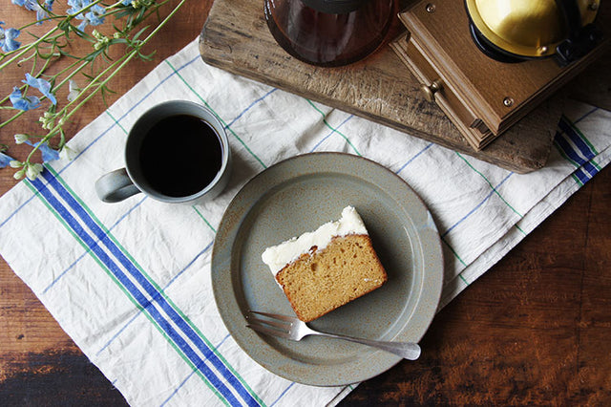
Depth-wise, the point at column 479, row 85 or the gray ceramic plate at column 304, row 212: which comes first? the point at column 479, row 85
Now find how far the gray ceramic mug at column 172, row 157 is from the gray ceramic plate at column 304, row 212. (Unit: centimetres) 12.3 centimetres
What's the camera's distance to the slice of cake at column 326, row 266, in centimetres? 65.4 centimetres
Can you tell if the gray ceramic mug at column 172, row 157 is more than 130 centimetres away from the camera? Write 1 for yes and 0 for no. 0
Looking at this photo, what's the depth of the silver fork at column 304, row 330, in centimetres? 65.3 centimetres
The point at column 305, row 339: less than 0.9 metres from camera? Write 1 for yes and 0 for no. 1
